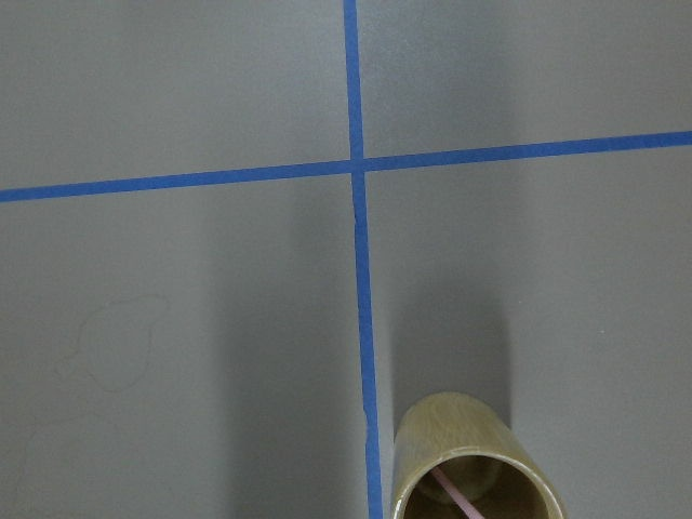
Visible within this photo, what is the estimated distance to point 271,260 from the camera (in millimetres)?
382

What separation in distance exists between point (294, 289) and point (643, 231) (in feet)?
0.83

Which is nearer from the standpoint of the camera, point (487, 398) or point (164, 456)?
point (487, 398)

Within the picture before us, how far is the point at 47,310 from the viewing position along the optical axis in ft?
1.32

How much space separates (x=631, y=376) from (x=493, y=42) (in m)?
0.26

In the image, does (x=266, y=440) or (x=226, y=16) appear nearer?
(x=266, y=440)

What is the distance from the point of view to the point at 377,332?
36.8 cm

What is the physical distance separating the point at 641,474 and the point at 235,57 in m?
0.43

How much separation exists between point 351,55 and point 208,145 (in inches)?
5.21

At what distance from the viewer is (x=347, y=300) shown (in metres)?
0.37

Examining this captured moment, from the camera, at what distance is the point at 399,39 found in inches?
15.09

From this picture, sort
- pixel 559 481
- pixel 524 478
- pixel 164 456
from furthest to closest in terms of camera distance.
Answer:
1. pixel 164 456
2. pixel 559 481
3. pixel 524 478

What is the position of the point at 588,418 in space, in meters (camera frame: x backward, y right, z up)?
(-0.347, 0.167, -0.112)

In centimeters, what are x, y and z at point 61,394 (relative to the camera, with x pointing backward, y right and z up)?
(-39.4, -22.6, -10.8)

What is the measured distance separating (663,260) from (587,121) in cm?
11.1

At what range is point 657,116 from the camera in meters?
0.36

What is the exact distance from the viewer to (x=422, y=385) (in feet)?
1.19

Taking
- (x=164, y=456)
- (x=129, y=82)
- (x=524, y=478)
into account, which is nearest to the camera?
(x=524, y=478)

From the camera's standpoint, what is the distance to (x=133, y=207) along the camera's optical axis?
399 millimetres

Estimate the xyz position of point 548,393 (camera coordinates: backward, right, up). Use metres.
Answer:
(-0.351, 0.141, -0.095)

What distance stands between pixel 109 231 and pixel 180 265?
66 millimetres

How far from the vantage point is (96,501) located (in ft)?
1.26

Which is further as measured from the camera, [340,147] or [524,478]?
[340,147]
